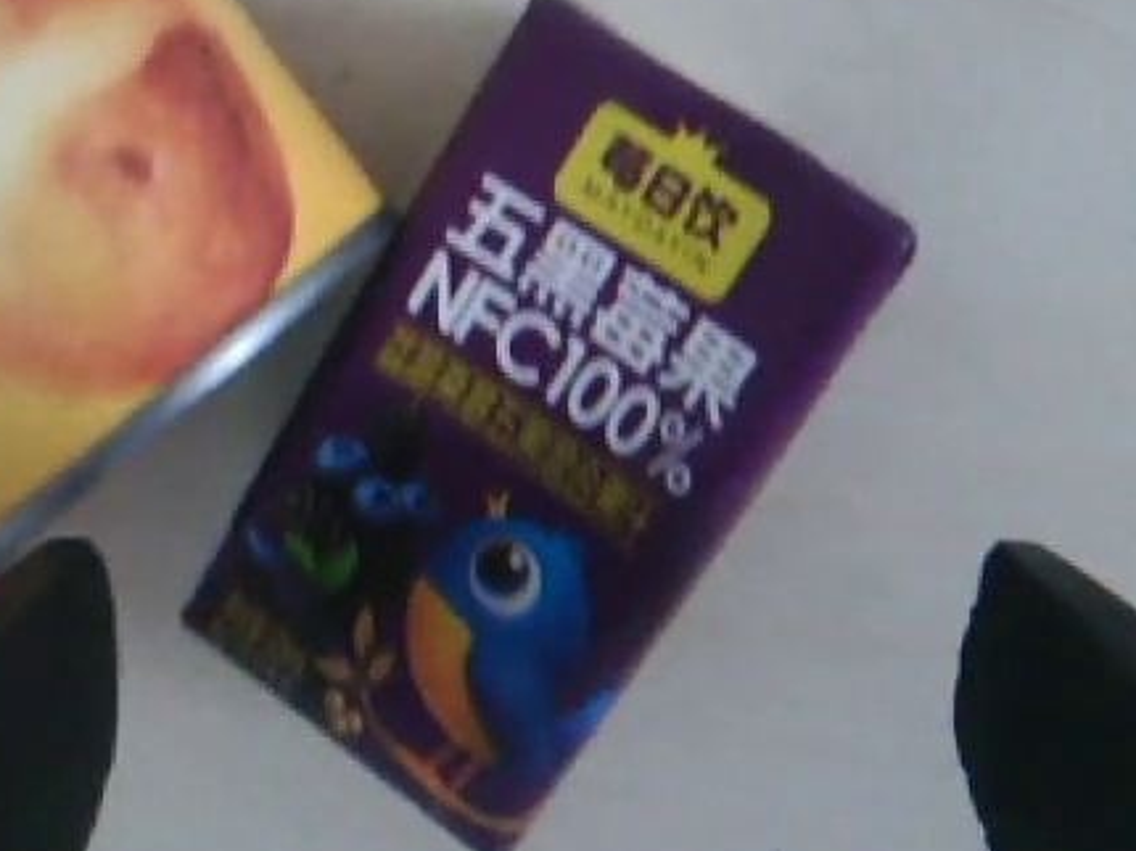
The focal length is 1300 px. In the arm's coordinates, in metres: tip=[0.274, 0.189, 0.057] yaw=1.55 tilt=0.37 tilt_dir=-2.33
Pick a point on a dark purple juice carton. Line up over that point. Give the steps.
Dark purple juice carton: pixel (558, 527)
Going straight down, the gripper lands at: (608, 545)
Gap right in the image: about -0.006 m
Gap up in the image: about 0.001 m
Image right, in the arm's axes = (cos(yaw), sin(yaw)) = (cos(1.55), sin(1.55)) = (0.021, 1.000)
Image up, in the arm's axes = (-sin(yaw), cos(yaw)) = (-1.000, 0.021)
Move = gap right * image right + gap up * image up = -0.006 * (0.021, 1.000) + 0.001 * (-1.000, 0.021) = (-0.001, -0.006) m
New position = tip + move = (0.274, 0.189) + (-0.001, -0.006) = (0.273, 0.183) m
Distance to move = sqrt((-0.001)^2 + (-0.006)^2) = 0.006 m
Lined up before the move (within 0.02 m)? 0.006 < 0.02, so yes
